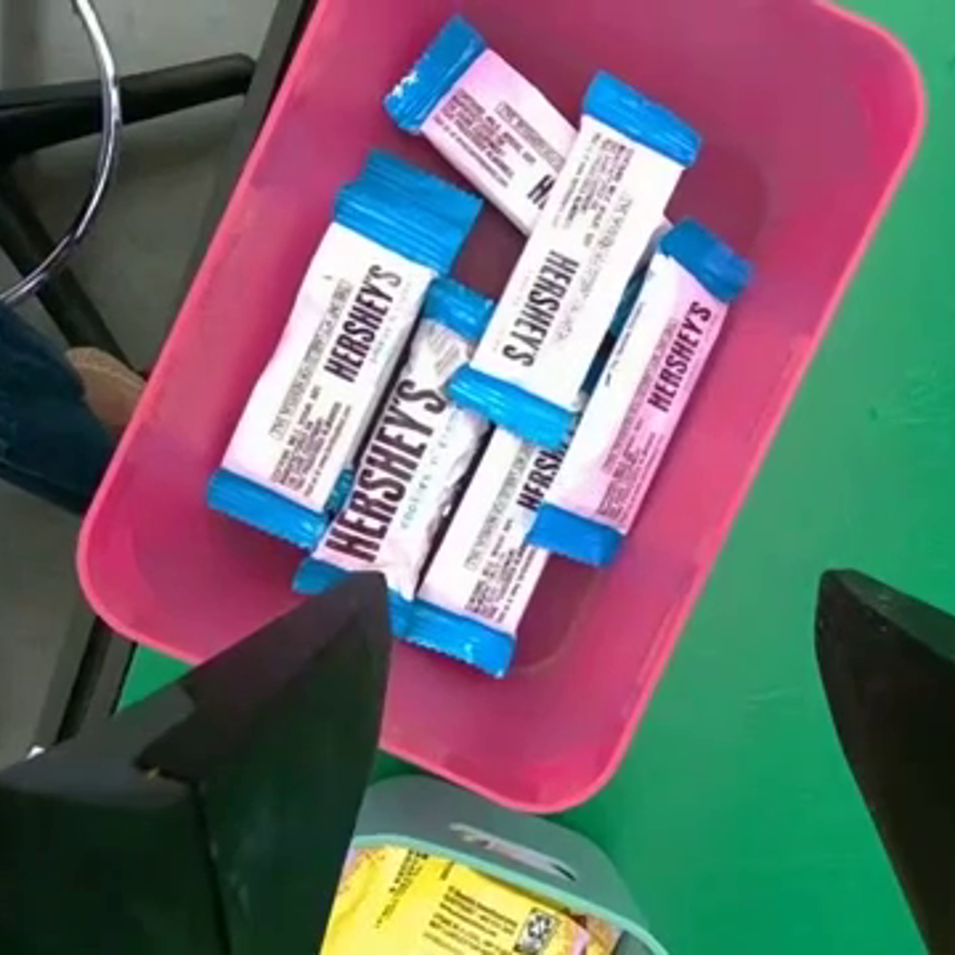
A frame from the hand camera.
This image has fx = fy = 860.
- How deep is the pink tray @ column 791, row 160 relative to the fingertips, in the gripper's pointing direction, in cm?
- About 14.6 centimetres
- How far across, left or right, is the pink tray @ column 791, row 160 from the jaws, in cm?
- 6.0 centimetres right
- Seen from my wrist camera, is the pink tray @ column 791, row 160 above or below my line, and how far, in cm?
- 5.3 centimetres up
